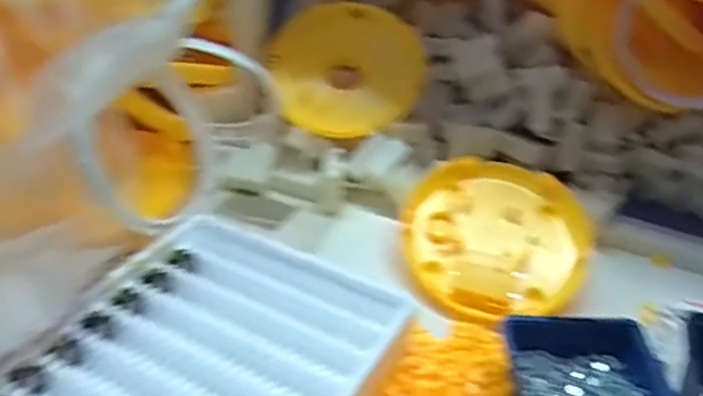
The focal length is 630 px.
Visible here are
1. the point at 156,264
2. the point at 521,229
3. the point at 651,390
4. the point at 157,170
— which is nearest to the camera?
the point at 651,390

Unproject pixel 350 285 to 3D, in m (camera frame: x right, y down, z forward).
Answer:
(-0.001, 0.078, 0.564)

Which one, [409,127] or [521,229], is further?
[409,127]

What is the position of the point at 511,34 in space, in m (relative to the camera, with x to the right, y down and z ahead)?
(0.211, -0.215, 0.829)

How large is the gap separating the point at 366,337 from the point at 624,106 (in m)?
0.435

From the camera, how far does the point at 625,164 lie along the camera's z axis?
72.0 centimetres

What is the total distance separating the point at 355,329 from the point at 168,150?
32.0 centimetres

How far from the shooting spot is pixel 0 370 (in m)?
0.461

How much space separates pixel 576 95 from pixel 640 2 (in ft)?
0.421

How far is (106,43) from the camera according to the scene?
1.762 feet

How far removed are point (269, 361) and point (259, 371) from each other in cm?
1.3

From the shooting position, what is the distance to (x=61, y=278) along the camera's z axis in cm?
51.3

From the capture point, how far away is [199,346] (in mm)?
521

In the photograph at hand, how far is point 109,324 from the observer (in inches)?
20.49

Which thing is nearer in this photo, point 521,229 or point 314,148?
point 521,229

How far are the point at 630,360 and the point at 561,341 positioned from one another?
0.059 meters

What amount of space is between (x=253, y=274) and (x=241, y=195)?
0.167 metres

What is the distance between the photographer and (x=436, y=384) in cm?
51.0

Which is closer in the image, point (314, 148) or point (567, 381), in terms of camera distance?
point (567, 381)

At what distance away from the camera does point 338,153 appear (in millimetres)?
723

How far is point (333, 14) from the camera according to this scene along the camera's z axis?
0.761 meters

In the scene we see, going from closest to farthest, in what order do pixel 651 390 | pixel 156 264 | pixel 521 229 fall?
pixel 651 390 → pixel 156 264 → pixel 521 229

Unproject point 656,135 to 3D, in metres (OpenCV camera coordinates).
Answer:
(0.373, -0.076, 0.771)
